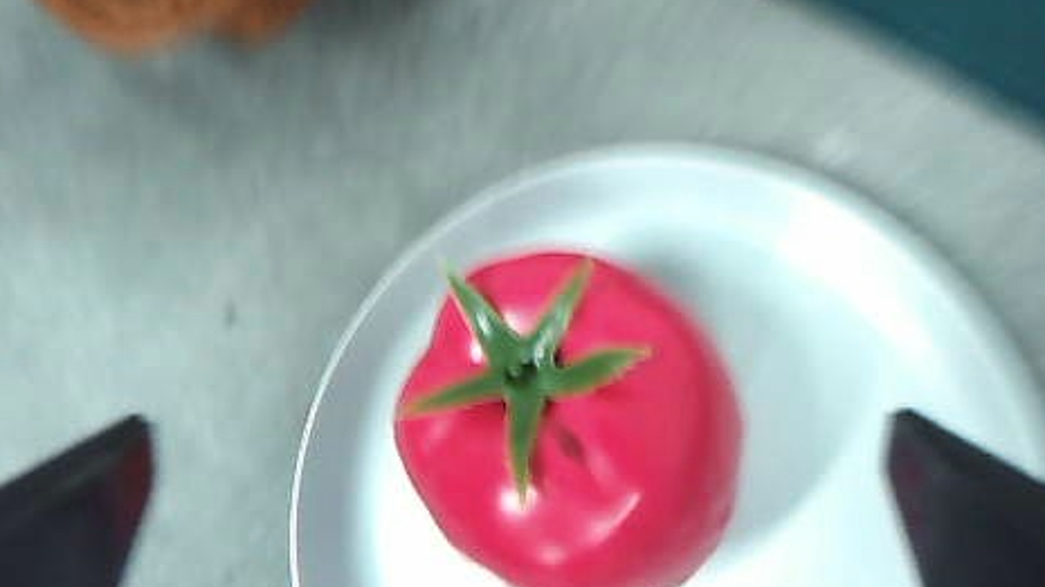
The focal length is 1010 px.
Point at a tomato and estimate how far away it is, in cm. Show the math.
Position in the image: (569, 412)
Opposite edges: (422, 362), (733, 502)
Span in the image = √((733 - 422)² + (502 - 362)²) = 341 px
Real span ≈ 7.7 cm
Depth = focal length × real span / span in the image = 1010 × 7.7 / 341 = 22.8 cm
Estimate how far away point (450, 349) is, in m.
0.235
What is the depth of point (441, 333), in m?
0.242
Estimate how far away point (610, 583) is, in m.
0.209
